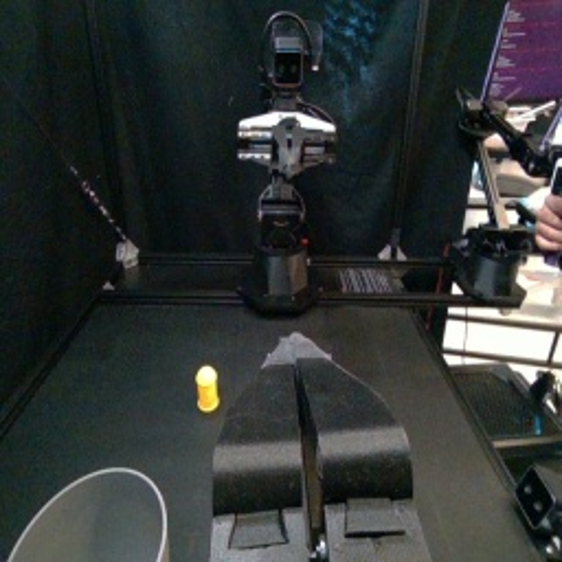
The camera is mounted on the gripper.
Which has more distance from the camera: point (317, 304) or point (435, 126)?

Point (435, 126).

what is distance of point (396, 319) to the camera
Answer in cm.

Roughly 77.9 centimetres.

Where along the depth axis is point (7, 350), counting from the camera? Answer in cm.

Roughly 61.6 centimetres.

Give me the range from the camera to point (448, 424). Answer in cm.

Roughly 55.0 centimetres.

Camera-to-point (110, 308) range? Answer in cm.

Roughly 84.8 centimetres.

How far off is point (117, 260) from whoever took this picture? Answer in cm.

Roughly 101.7 centimetres.

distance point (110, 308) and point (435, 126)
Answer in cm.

Roughly 96.3 centimetres.

